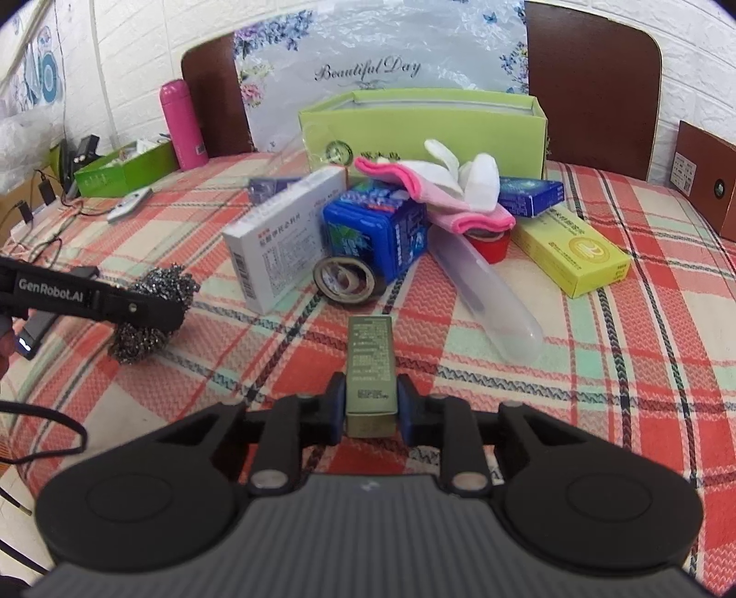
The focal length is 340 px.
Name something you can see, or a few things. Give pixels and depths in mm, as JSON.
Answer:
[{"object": "open light-green box", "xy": [423, 123], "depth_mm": 318}, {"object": "slim olive-green box", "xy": [370, 349], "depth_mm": 147}]

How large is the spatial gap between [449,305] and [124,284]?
0.312m

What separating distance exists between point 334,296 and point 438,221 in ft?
0.297

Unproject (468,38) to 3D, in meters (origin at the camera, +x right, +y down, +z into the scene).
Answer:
(0.139, -0.360, 0.360)

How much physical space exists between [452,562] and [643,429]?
0.555 ft

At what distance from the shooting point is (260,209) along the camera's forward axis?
0.208 meters

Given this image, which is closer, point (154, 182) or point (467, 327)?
point (467, 327)

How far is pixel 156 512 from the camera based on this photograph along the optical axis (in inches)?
1.58

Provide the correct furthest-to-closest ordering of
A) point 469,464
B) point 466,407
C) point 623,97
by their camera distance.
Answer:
1. point 623,97
2. point 466,407
3. point 469,464

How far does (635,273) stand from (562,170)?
0.215 meters

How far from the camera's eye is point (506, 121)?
0.927 ft

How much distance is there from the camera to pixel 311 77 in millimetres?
470

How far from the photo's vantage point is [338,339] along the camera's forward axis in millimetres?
207

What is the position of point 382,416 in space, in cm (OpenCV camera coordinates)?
(0.5, 4.3, 11.8)

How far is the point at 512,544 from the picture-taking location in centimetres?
3.9

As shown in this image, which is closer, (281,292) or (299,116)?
(281,292)

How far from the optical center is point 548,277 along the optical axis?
0.235 meters

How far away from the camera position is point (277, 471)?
6.0 centimetres
